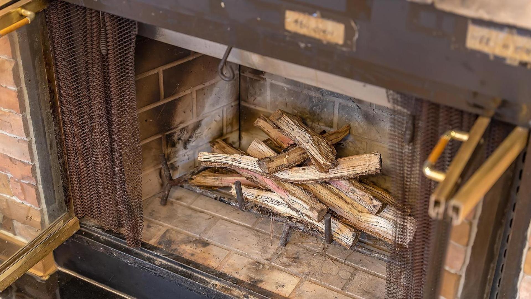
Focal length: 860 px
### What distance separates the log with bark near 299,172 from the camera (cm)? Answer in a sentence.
From the lens, the log with bark near 299,172 is about 179.9 centimetres away.

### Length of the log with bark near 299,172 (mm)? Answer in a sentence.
The true length of the log with bark near 299,172, not its pixel size, is 380 millimetres.

